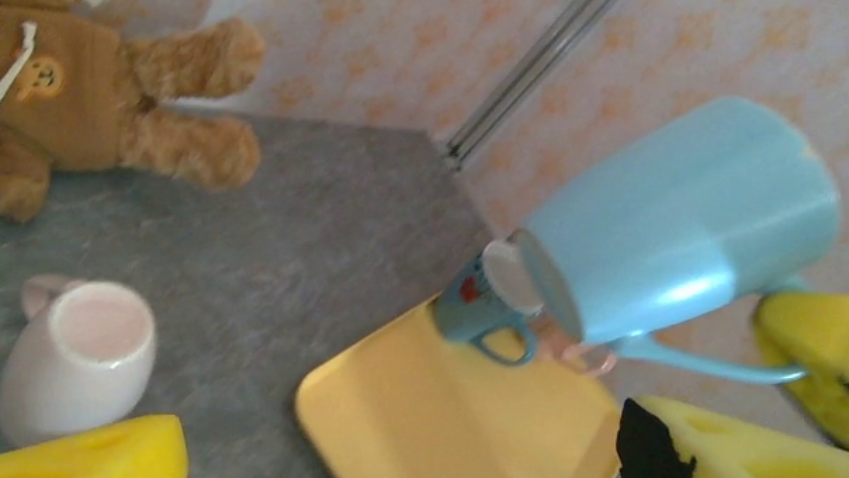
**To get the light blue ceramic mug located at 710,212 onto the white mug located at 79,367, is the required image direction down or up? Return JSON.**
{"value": "down"}

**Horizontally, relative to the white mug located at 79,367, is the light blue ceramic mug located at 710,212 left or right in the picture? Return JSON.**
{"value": "right"}

